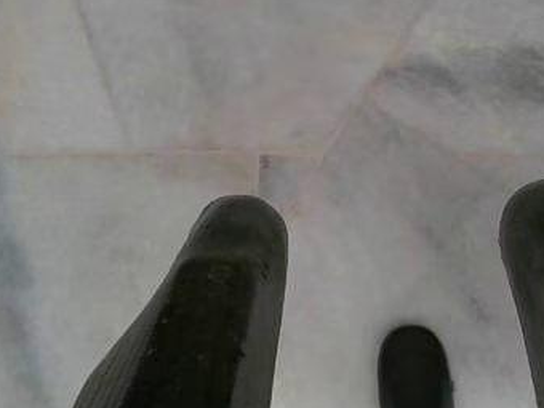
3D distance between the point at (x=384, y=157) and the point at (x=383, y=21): 0.145 metres.
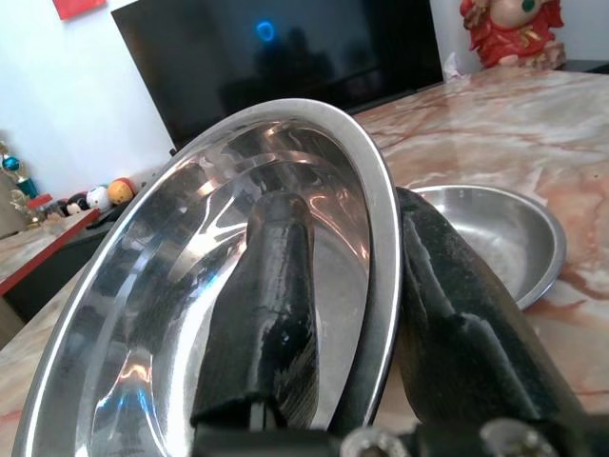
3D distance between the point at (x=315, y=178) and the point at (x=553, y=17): 1.568 metres.
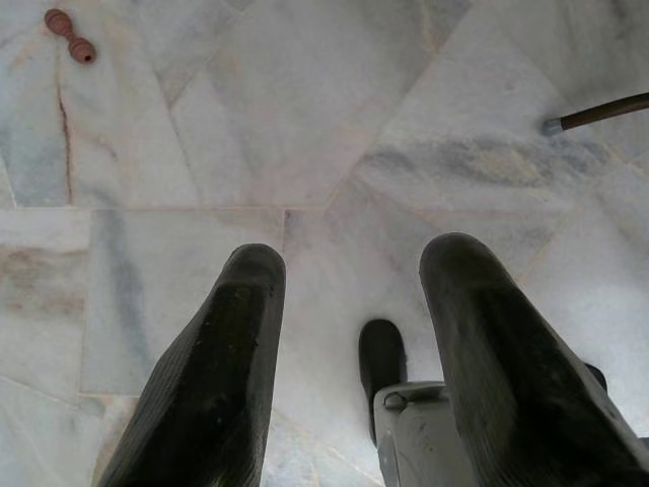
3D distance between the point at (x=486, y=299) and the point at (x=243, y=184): 0.642 metres.
